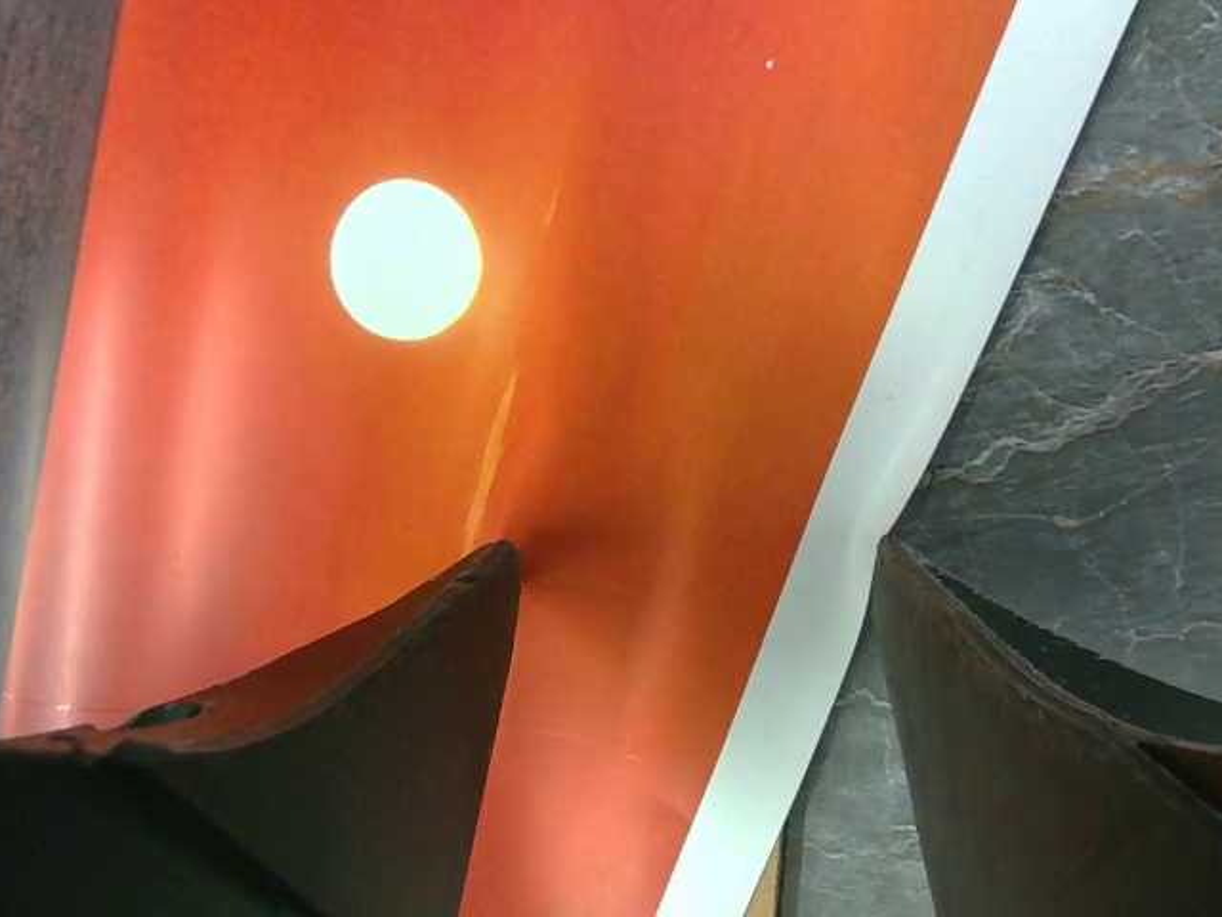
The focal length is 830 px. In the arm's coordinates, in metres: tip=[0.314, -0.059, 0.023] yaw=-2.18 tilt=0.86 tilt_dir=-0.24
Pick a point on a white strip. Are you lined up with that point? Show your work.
White strip: at (1070, 71)
Where the gripper would land, going straight down: (702, 551)
Error right in the picture ≈ 0.060 m
Error up in the picture ≈ 0.081 m
Picture right, in the arm's axes = (cos(yaw), sin(yaw)) = (cos(-2.18), sin(-2.18)) = (-0.572, -0.820)
Picture up, in the arm's axes = (-sin(yaw), cos(yaw)) = (0.820, -0.572)
Move = error right * picture right + error up * picture up = 0.060 * (-0.572, -0.820) + 0.081 * (0.820, -0.572) = (0.032, -0.096) m
Target = tip + move = (0.314, -0.059) + (0.032, -0.096) = (0.346, -0.155) m
Distance to move = sqrt(0.032^2 + (-0.096)^2) = 0.101 m
Lined up (within 0.02 m)? 0.101 >= 0.02, so no
